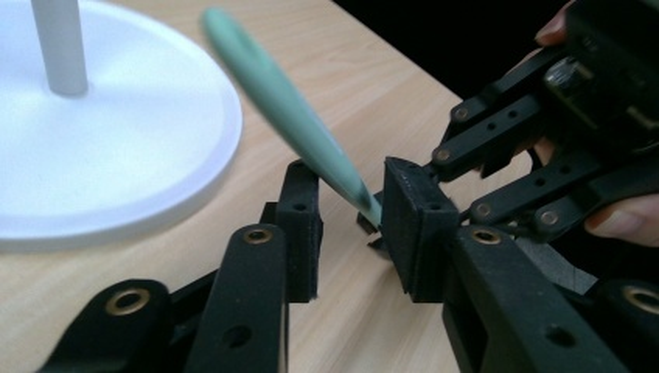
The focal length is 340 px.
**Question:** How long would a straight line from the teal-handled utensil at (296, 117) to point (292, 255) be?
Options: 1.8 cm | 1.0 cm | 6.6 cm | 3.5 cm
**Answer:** 3.5 cm

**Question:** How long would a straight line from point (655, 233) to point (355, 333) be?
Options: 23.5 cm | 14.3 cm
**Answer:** 14.3 cm

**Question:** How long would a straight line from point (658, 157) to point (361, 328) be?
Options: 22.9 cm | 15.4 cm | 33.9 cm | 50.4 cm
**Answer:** 15.4 cm

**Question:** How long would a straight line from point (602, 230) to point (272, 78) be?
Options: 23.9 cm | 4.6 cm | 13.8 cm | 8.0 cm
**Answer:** 13.8 cm

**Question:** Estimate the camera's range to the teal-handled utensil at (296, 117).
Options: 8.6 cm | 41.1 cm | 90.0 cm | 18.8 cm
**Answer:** 8.6 cm

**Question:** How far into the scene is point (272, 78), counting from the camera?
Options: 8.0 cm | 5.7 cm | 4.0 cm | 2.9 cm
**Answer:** 8.0 cm

